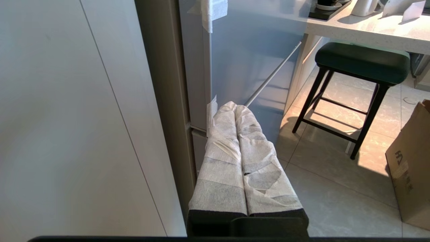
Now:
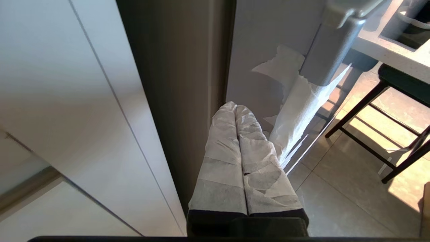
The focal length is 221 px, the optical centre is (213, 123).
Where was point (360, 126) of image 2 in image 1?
[319, 118]
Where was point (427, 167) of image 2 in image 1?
[382, 140]
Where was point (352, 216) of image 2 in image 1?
[334, 193]
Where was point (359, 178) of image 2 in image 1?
[331, 160]
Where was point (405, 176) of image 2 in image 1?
[368, 150]
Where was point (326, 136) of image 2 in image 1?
[293, 131]
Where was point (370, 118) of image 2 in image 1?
[325, 110]
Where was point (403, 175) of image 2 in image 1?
[366, 149]
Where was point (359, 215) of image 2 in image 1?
[340, 191]
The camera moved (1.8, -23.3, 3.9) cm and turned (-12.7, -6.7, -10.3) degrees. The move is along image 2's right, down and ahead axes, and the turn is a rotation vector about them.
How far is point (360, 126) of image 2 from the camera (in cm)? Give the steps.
In image 1: (319, 118)
Lens distortion: small
Corrected for the turn = (319, 118) rotated by (12.7, 6.7, 10.3) degrees = (359, 90)
Shift in y = 90 - 126 = -36 px
Pixels from centre = 90 - 123 = -33 px
Depth = (focal length * move down - pixels from centre * move ahead) / shift = (221 * (-23.3) - (-33) * 3.9) / (-36) = (-5149.3 - (-128.7)) / (-36) = -5020.6 / (-36) = 139.5 cm
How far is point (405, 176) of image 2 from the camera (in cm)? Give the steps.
In image 1: (368, 150)
Lens distortion: small
Corrected for the turn = (368, 150) rotated by (12.7, 6.7, 10.3) degrees = (403, 133)
Shift in y = 133 - 176 = -43 px
Pixels from centre = 133 - 123 = 10 px
Depth = (focal length * move down - pixels from centre * move ahead) / shift = (221 * (-23.3) - 10 * 3.9) / (-43) = (-5149.3 - 39) / (-43) = -5188.3 / (-43) = 120.7 cm
